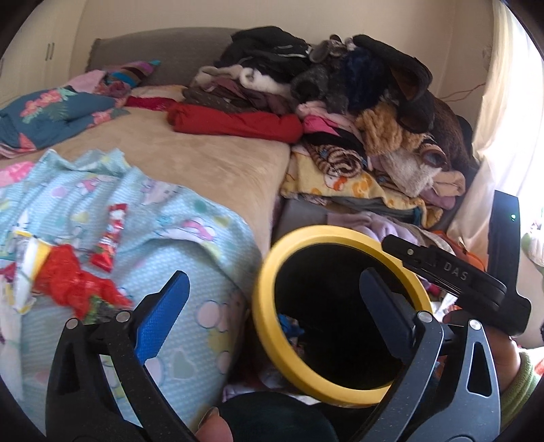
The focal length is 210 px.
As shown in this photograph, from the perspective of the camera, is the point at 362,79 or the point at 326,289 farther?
the point at 362,79

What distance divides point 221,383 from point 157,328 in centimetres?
16.7

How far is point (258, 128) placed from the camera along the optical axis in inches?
28.78

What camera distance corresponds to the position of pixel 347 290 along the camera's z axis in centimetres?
36.8

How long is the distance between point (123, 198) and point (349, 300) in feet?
1.480

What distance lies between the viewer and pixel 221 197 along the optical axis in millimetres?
389

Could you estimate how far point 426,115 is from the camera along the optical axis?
538mm

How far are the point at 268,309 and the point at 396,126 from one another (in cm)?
77.2

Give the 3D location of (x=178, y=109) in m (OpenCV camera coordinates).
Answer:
(-0.354, -0.408, 0.666)

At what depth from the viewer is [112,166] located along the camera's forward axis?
1.100 feet

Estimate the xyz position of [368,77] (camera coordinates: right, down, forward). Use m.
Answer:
(0.383, -0.549, 0.630)

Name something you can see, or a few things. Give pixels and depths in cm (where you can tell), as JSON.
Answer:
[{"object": "dark green wrapper", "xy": [102, 309], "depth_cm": 13.0}, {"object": "light blue blanket", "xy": [190, 245], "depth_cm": 25.5}, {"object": "red candy wrapper", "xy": [111, 238], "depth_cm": 20.4}, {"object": "floral duvet", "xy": [51, 116]}]

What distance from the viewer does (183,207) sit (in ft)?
0.987

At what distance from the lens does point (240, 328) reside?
23.6 cm

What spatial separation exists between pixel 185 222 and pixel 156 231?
0.156 feet

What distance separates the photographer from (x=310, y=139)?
82.9cm

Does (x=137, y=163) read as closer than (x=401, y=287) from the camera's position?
No
